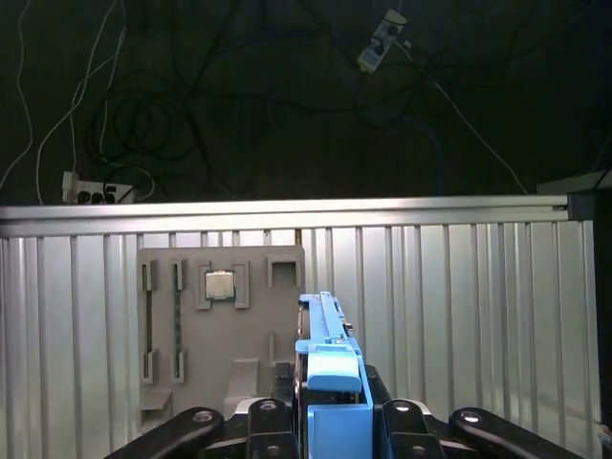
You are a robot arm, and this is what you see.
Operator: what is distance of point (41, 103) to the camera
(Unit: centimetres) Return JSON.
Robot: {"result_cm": 126}
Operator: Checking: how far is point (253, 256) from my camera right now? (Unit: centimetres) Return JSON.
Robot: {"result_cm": 48}
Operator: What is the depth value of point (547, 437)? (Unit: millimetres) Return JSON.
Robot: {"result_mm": 522}
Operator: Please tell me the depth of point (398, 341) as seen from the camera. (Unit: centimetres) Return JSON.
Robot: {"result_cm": 50}
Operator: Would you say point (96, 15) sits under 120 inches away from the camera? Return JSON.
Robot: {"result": true}
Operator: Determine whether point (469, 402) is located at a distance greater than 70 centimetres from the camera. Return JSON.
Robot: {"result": false}
